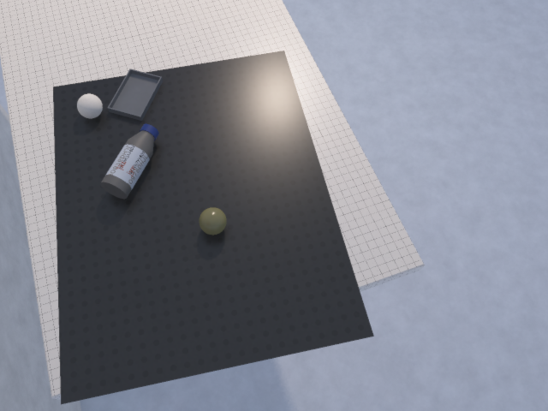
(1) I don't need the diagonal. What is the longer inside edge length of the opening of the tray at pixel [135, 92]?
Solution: ~9 cm
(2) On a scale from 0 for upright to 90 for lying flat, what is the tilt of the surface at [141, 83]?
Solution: ~90°
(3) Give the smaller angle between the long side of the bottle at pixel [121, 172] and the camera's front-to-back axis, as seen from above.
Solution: ~17°
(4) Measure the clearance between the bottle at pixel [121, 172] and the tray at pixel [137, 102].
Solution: ~3 cm
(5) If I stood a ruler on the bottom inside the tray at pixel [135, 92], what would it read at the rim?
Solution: ~1 cm
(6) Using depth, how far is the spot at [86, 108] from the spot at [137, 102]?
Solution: ~9 cm
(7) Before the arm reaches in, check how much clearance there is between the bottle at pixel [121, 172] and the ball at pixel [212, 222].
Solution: ~12 cm
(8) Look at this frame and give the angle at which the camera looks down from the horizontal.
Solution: ~63°
